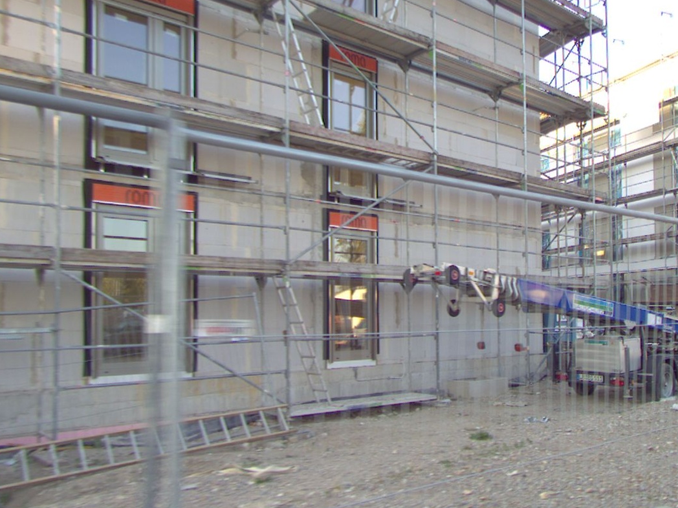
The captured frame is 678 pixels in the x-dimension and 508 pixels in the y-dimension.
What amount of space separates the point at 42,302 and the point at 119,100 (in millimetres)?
7541

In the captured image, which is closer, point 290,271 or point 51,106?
point 51,106

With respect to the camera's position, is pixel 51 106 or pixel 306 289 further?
pixel 306 289

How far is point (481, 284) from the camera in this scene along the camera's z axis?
917 centimetres

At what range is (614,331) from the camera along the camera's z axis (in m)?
11.2

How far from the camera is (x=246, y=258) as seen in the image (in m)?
8.98

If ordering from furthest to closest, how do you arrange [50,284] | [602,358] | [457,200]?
[457,200] → [602,358] → [50,284]

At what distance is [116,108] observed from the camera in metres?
1.73

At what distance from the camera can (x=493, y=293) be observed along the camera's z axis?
8985 mm

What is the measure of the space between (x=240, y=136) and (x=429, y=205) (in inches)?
431

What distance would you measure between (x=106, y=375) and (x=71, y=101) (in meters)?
7.91

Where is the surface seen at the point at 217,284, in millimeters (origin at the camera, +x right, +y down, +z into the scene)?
(-1860, 464, 10009)

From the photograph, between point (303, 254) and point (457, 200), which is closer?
point (303, 254)

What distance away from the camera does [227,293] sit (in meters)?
8.69

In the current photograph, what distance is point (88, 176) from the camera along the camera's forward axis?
897 centimetres

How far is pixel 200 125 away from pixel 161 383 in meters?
7.93

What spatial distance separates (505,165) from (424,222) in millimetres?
1919

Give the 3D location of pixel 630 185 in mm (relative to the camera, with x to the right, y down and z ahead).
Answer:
(14743, -3309, 31912)

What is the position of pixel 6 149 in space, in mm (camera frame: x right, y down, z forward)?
(-4158, -1251, 8434)

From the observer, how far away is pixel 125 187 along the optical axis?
9185mm

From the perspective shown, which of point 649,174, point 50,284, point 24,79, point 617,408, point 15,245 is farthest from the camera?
point 649,174

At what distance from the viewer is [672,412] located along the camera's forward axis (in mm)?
8289

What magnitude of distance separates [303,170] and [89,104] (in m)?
9.49
